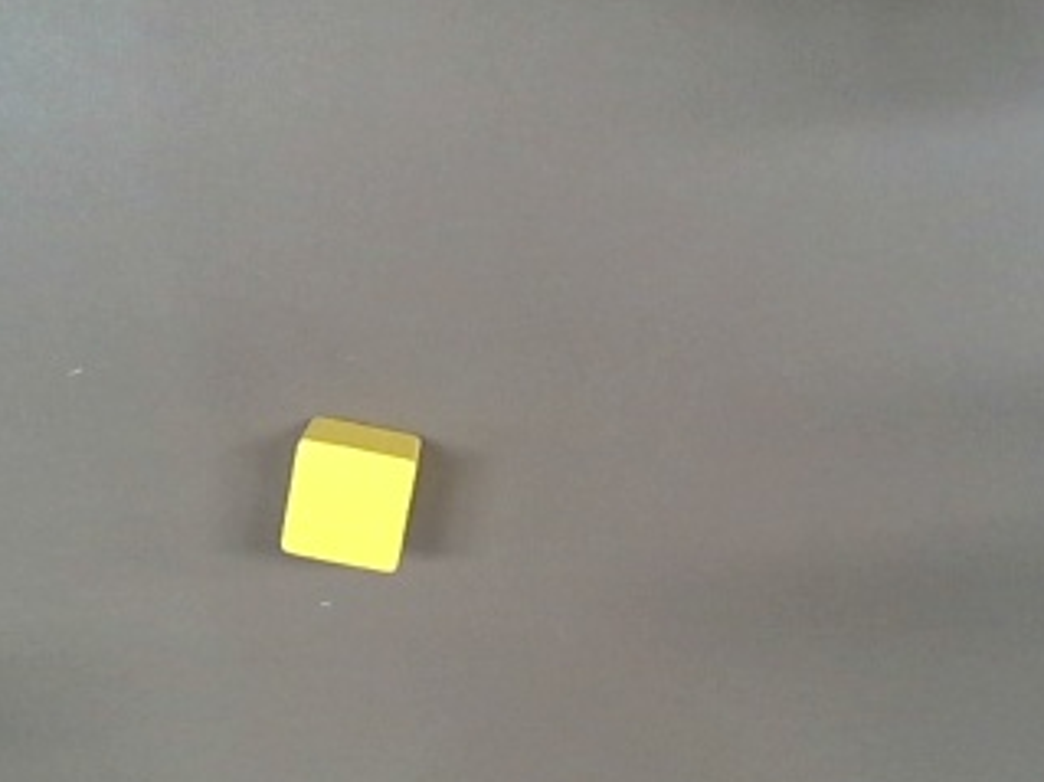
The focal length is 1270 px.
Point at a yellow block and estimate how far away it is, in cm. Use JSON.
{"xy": [355, 495], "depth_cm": 52.4}
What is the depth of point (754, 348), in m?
0.561
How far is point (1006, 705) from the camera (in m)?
0.593
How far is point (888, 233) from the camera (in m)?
0.552
